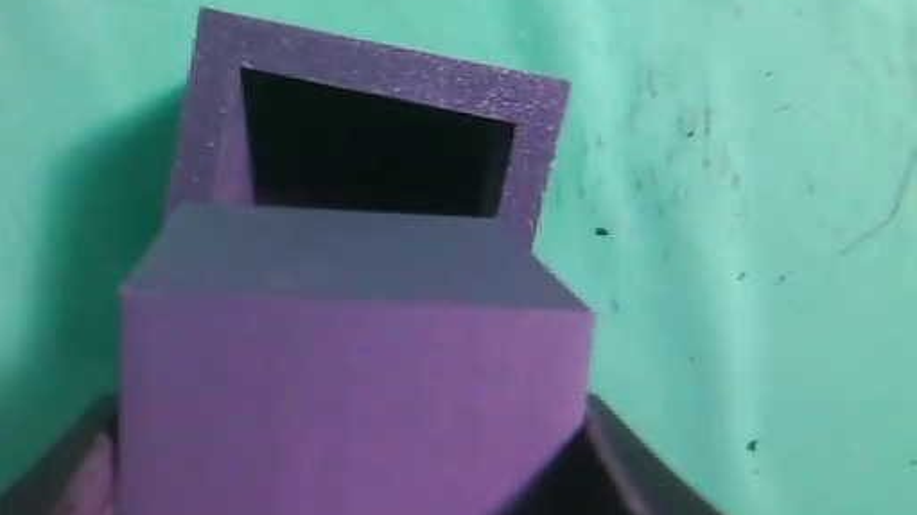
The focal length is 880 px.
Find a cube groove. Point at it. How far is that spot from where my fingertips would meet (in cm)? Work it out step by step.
Where the fingertips would meet: at (338, 394), depth ≈ 12.1 cm
Cube groove: at (377, 151), depth ≈ 25.6 cm
Ahead = object depth - fingertip depth = 25.6 - 12.1 = 13.5 cm
Right of the fingertips ≈ 1.0 cm
Down from the fingertips ≈ -4.2 cm
Distance = sqrt(ahead^2 + right^2 + down^2) = sqrt(13.5^2 + 1.0^2 + (-4.2)^2) = 14.2 cm
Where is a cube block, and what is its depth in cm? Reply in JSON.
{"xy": [354, 458], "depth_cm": 10.2}
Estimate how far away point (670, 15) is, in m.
0.256
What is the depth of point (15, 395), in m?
0.286
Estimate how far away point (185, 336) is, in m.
0.098
